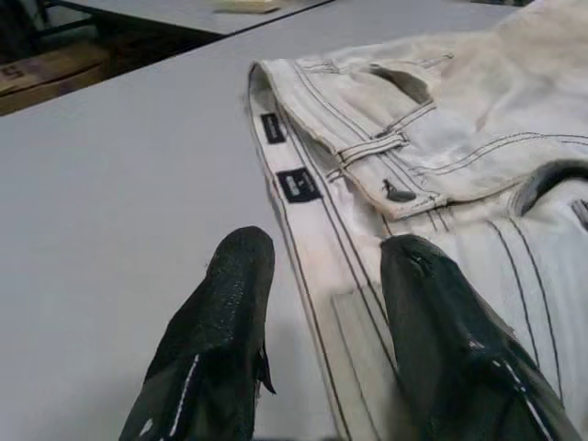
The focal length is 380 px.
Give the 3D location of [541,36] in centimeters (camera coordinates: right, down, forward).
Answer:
(23.3, -17.8, 35.1)

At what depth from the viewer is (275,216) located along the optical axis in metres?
0.231

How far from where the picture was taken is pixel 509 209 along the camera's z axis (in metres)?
0.194

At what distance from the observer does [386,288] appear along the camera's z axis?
0.323 feet

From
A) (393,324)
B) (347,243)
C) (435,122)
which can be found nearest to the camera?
(393,324)

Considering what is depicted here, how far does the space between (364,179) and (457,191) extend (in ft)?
0.181

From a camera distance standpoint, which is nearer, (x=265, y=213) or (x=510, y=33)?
(x=265, y=213)

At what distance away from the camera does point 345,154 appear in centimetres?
25.7

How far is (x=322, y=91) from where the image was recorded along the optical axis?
322 millimetres

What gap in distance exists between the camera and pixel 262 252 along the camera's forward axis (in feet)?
0.287

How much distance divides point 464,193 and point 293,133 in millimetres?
137

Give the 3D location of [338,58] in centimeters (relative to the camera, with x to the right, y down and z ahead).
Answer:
(4.2, -16.6, 37.4)

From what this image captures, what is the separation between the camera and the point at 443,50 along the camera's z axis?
0.387m

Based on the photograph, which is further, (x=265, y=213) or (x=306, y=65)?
(x=306, y=65)

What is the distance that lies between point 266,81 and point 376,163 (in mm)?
147

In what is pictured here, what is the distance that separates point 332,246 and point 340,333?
0.178 ft

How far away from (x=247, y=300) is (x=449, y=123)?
0.849 feet

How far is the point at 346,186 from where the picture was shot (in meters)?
0.237

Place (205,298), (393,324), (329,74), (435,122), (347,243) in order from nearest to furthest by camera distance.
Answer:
(205,298) < (393,324) < (347,243) < (435,122) < (329,74)

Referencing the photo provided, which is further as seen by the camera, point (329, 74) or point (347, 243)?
point (329, 74)

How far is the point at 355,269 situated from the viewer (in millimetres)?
187

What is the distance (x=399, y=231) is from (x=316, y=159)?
0.090m

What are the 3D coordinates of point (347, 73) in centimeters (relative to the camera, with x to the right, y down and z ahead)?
(4.8, -14.2, 35.0)
